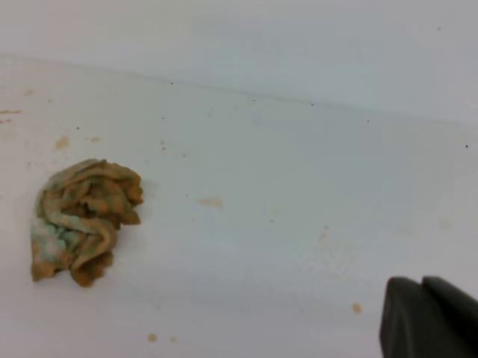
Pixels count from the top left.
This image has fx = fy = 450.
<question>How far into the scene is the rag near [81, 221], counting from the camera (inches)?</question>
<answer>12.8 in.</answer>
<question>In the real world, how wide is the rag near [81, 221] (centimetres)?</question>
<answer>6.6 cm.</answer>
